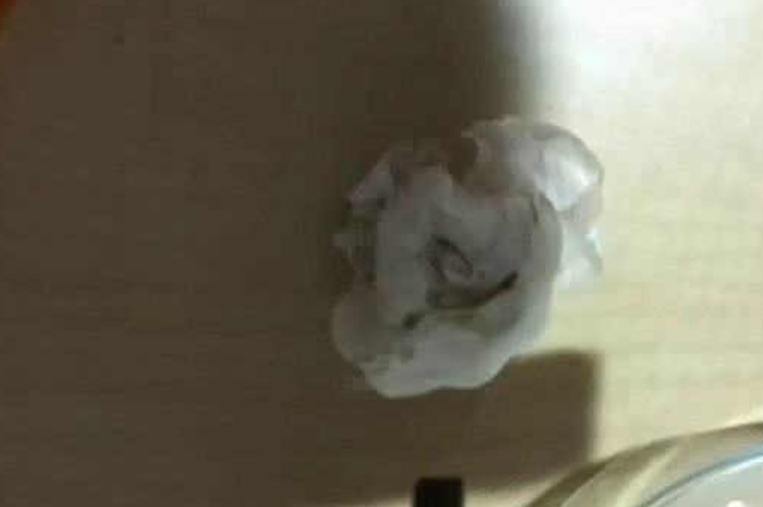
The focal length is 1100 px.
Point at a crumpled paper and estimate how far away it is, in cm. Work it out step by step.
Pixel: (470, 258)
Opposite edges: (463, 389), (468, 128)
Span in pixels = sqrt((468 - 463)^2 + (389 - 128)^2) = 261 px
True span ≈ 5.5 cm
Depth = focal length * true span / span in pixels = 1100 * 5.5 / 261 = 23.2 cm
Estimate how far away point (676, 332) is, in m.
0.255
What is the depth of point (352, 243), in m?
0.230
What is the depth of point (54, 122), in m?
0.212
